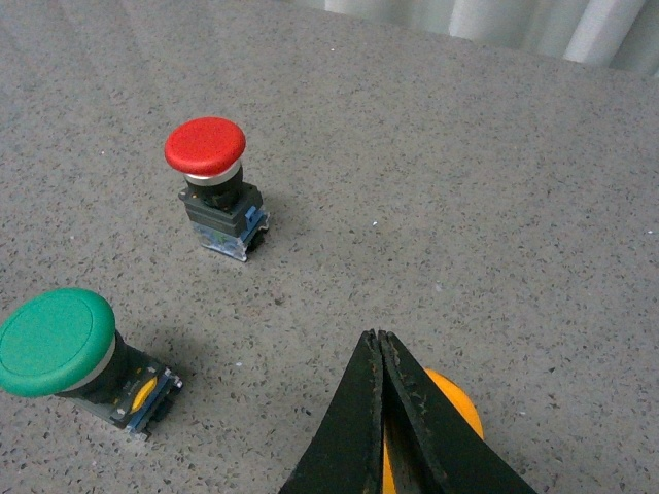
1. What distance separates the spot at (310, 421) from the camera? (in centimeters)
About 19.4 cm.
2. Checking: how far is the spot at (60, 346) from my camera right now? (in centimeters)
About 13.1 cm.
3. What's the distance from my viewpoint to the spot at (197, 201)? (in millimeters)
About 218 mm.
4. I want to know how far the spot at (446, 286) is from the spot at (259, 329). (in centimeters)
About 10.8 cm.
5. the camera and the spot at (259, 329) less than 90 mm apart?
No.
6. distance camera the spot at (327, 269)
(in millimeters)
About 244 mm.
